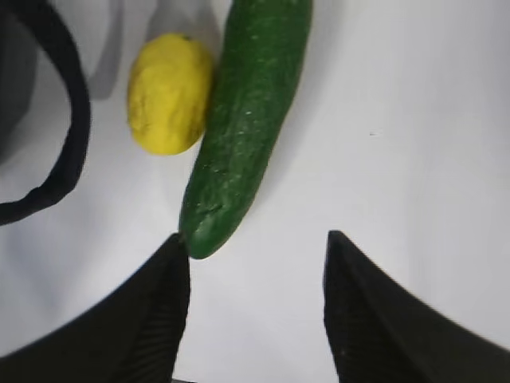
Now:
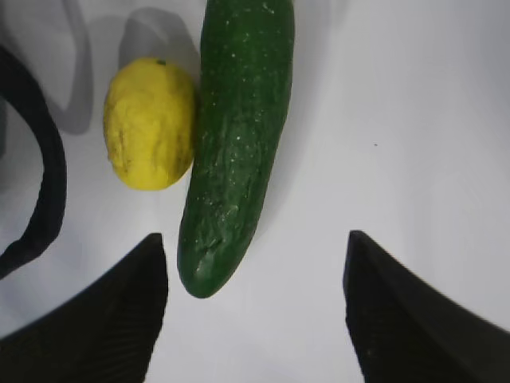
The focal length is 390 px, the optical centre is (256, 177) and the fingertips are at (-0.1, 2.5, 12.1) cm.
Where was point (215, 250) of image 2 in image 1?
[215, 213]
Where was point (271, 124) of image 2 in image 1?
[279, 104]
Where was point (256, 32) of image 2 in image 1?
[277, 18]
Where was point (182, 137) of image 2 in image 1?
[197, 109]
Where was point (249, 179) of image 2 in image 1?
[253, 152]
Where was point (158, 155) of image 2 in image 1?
[173, 122]
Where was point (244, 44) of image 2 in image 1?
[265, 28]
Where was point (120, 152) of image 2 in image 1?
[140, 115]
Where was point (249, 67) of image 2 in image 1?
[266, 49]
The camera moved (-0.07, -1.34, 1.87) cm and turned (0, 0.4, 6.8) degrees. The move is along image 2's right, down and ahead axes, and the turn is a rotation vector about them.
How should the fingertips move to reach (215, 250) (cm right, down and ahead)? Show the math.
Match in image 1: (215, 213)
Lens distortion: small
With the camera's turn undone = (215, 213) rotated by (0, -0.4, -6.8) degrees = (217, 218)
Disparity in y = 218 - 250 = -32 px
Pixels from centre = 218 - 177 = 41 px
Depth = (focal length * move down - pixels from centre * move ahead) / disparity = (390 * (-1.34) - 41 * 1.87) / (-32) = (-522.6 - 76.67) / (-32) = -599.27 / (-32) = 18.7 cm
Right of the camera = (x - centre x) * depth / focal length = (215 - 256) * 18.7 / 390 = -2.0 cm
Down from the camera = (y - centre y) * depth / focal length = (250 - 177) * 18.7 / 390 = 3.5 cm
From the fingertips = (right, down, depth) - fingertips = (-2.0, 3.5, 18.7) - (-0.1, 2.5, 12.1) = (-1.9, 1.0, 6.6) cm
Between the fingers? no
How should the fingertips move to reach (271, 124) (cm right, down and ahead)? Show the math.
Match in image 1: (279, 104)
Lens distortion: small
With the camera's turn undone = (279, 104) rotated by (0, -0.4, -6.8) degrees = (267, 102)
Disparity in y = 102 - 124 = -22 px
Pixels from centre = 102 - 177 = -75 px
Depth = (focal length * move down - pixels from centre * move ahead) / disparity = (390 * (-1.34) - (-75) * 1.87) / (-22) = (-522.6 - (-140.25)) / (-22) = -382.35 / (-22) = 17.4 cm
Right of the camera = (x - centre x) * depth / focal length = (271 - 256) * 17.4 / 390 = 0.7 cm
Down from the camera = (y - centre y) * depth / focal length = (124 - 177) * 17.4 / 390 = -2.4 cm
From the fingertips = (right, down, depth) - fingertips = (0.7, -2.4, 17.4) - (-0.1, 2.5, 12.1) = (0.8, -4.9, 5.3) cm
Between the fingers? no
